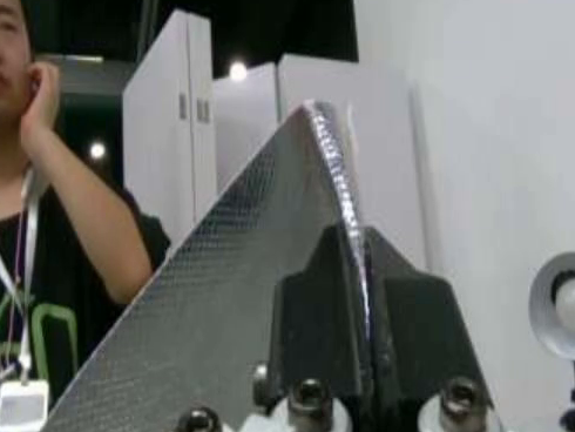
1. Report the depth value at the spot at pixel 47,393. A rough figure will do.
roughly 0.9 m
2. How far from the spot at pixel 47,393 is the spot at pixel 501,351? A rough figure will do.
roughly 1.0 m
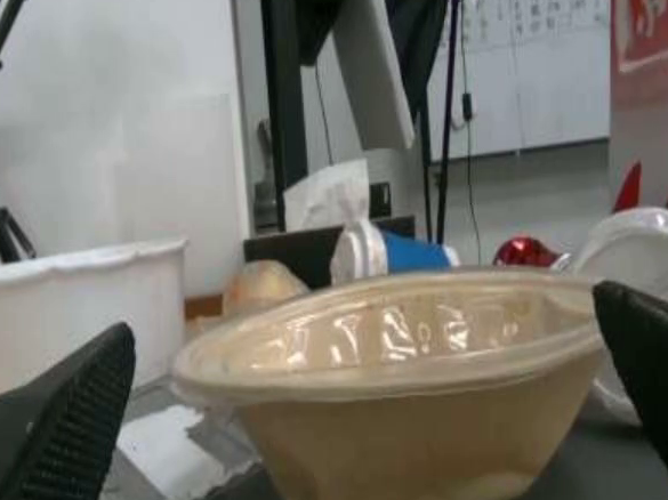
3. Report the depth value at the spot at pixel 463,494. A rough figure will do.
roughly 0.2 m
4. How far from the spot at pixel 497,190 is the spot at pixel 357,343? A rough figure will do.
roughly 2.9 m
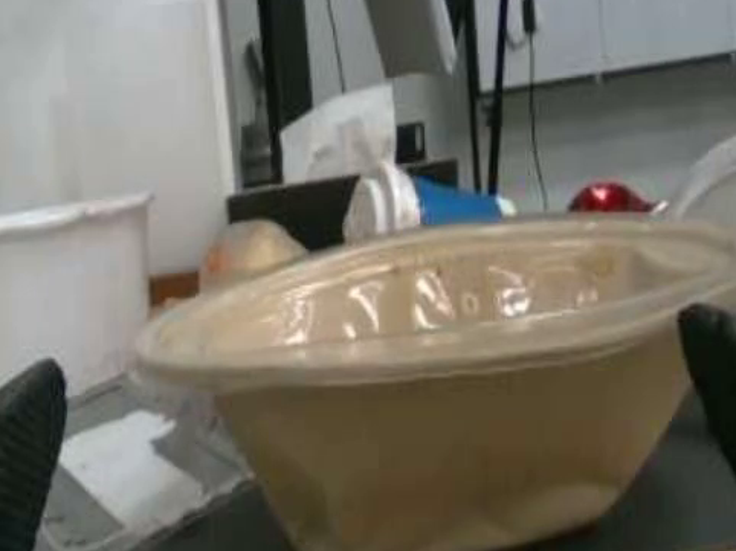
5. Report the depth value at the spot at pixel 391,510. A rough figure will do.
roughly 0.2 m
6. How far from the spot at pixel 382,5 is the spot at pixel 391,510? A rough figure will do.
roughly 1.3 m
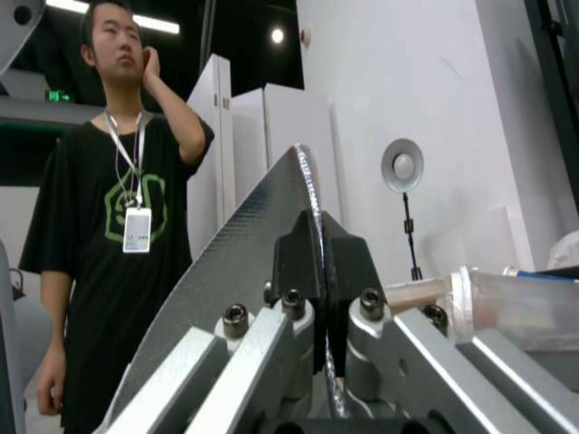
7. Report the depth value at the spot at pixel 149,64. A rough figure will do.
roughly 0.9 m
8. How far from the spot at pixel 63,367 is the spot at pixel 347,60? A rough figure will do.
roughly 1.6 m
